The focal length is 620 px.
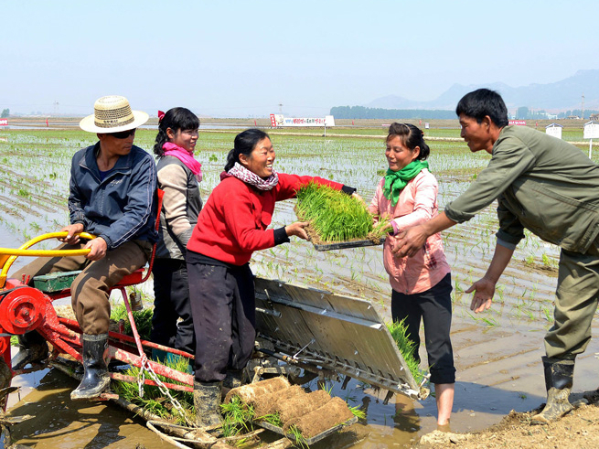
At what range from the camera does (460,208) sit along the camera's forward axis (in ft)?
11.1

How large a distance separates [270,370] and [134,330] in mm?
933

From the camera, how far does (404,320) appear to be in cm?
412

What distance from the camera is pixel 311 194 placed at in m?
4.06

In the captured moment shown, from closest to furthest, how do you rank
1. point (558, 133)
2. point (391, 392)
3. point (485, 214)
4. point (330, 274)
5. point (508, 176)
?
point (508, 176) → point (391, 392) → point (330, 274) → point (485, 214) → point (558, 133)

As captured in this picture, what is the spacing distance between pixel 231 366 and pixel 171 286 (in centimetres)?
80

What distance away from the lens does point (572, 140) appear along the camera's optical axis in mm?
35756

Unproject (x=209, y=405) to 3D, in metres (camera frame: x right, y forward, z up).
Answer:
(-0.54, 3.66, -1.08)

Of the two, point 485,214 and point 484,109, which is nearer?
point 484,109

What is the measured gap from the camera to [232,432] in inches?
144

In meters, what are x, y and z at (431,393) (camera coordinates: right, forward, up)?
(1.01, 4.83, -1.31)

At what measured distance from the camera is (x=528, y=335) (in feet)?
19.1

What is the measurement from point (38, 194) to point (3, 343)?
1147 cm

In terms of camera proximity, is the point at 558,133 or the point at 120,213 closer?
the point at 120,213

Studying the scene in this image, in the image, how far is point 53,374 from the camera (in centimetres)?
501

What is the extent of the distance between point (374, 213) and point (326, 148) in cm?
2565

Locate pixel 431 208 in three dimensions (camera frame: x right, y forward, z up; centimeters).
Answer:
(81, 385, 10)

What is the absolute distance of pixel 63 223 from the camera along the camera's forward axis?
1072 cm

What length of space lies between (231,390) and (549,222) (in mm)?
2070

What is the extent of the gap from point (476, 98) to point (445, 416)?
203 centimetres

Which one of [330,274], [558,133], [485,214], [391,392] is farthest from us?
[558,133]

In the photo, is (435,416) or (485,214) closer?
(435,416)

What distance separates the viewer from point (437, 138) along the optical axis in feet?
120
